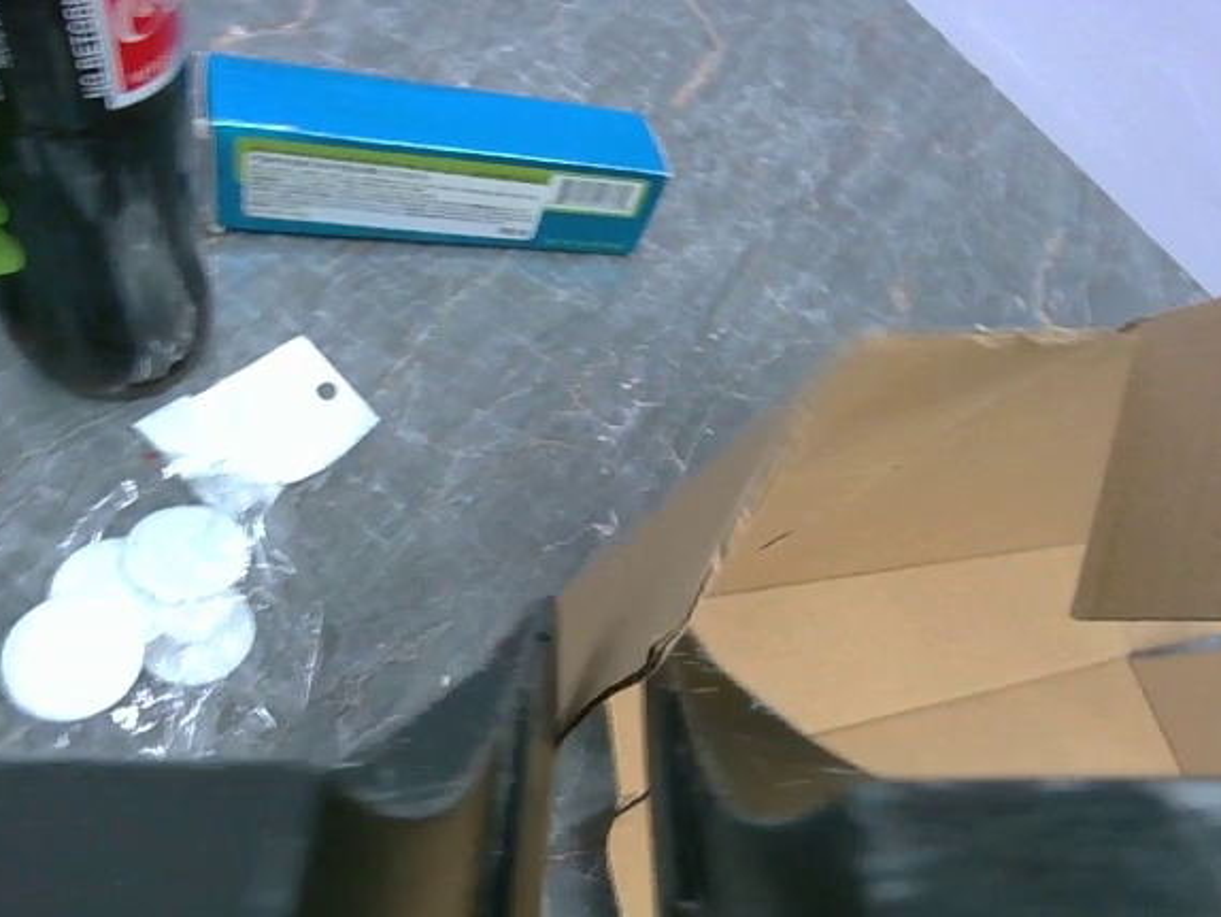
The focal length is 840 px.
If the image were mistakenly rotated a full 360 degrees, which side of centre would the white tag seen at (x=279, y=420) land on, right or left?
a) right
b) left

b) left

For someone being photographed and looking back at this camera, is the blue carton seen at (x=315, y=149) on their right or left?
a) right
b) left

a) right

